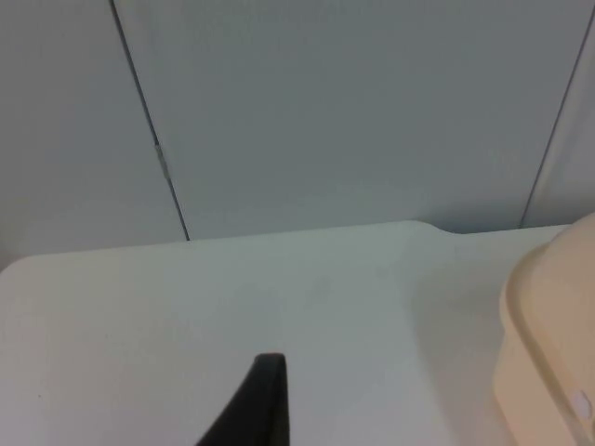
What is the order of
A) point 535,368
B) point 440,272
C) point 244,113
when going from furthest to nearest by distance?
point 440,272, point 244,113, point 535,368

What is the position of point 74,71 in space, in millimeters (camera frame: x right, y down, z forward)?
(-195, -140, 497)

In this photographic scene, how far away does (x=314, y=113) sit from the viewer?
55.4 centimetres

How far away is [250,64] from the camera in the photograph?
50.7cm

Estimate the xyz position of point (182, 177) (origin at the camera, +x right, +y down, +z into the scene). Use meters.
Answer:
(-0.125, -0.058, 0.601)

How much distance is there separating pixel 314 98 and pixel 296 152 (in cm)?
6.9

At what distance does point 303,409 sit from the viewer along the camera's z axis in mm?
522

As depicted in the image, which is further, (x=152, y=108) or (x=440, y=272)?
(x=440, y=272)

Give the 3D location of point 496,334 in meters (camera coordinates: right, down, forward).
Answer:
(0.194, 0.101, 0.568)

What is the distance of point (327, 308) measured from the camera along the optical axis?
599 mm

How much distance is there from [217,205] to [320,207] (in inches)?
4.61

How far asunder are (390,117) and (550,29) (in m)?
0.158

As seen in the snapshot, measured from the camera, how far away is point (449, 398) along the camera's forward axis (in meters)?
0.523

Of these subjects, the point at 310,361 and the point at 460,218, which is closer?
the point at 310,361

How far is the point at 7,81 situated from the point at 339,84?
29.2 centimetres

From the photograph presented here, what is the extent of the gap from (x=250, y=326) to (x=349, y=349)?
0.104m

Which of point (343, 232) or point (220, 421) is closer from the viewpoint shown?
point (220, 421)

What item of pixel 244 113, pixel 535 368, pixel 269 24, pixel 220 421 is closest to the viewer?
pixel 220 421

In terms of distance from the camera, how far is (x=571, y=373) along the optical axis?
0.376 m

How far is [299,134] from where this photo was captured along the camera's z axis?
0.571 metres

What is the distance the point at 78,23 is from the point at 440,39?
305 millimetres

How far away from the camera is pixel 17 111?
52.3cm

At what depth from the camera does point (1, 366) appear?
572mm
